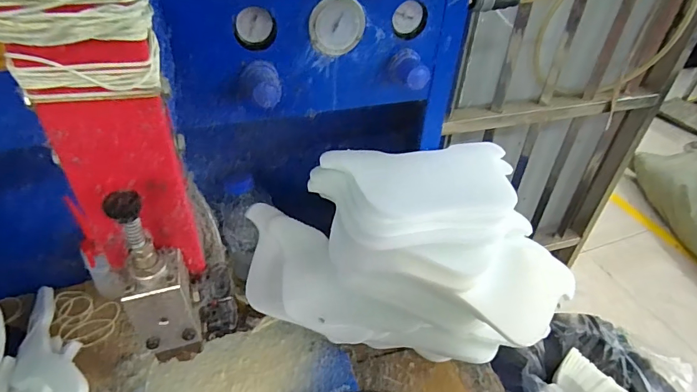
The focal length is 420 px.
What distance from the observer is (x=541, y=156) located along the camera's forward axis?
0.91 m

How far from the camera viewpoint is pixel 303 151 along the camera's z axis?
64.2 centimetres

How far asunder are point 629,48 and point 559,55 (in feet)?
0.42

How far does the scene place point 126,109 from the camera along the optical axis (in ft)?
0.73

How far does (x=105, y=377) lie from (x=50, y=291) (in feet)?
0.55

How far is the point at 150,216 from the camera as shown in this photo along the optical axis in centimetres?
26.2

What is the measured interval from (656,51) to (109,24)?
2.945ft

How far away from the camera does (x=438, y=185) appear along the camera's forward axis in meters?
0.52

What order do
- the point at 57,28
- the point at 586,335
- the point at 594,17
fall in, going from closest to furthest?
the point at 57,28 → the point at 594,17 → the point at 586,335

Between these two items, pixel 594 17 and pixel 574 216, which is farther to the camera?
pixel 574 216

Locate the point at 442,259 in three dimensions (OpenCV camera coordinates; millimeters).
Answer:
(103, 70, 467)

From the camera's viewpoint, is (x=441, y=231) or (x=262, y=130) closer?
(x=441, y=231)

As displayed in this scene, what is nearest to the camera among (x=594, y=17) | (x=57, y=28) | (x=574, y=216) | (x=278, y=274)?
(x=57, y=28)

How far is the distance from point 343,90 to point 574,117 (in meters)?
0.56

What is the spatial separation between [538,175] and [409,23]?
0.60 m

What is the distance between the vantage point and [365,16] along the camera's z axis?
43.1 centimetres

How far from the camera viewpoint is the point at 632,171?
6.500ft

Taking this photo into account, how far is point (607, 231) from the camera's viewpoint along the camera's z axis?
68.65 inches

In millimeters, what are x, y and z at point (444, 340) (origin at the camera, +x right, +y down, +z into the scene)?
(119, 178, 525)

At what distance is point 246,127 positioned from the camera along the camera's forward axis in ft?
1.84

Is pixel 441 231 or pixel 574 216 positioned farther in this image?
pixel 574 216

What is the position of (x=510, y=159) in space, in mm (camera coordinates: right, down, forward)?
(327, -74, 858)

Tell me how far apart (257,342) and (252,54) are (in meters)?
0.38
